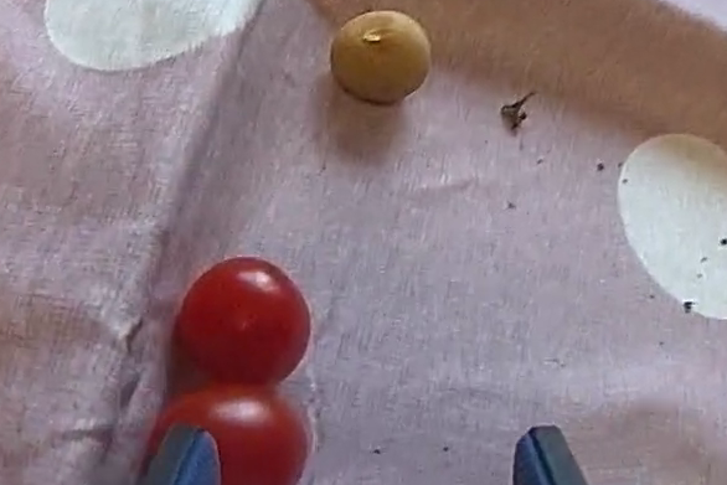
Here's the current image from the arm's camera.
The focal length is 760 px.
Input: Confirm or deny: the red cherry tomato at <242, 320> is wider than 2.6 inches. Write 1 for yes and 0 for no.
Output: 0
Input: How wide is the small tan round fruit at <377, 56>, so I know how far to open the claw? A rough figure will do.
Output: Roughly 1 inch.
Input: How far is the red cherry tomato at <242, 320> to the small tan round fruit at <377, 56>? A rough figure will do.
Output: It comes to 4 inches.
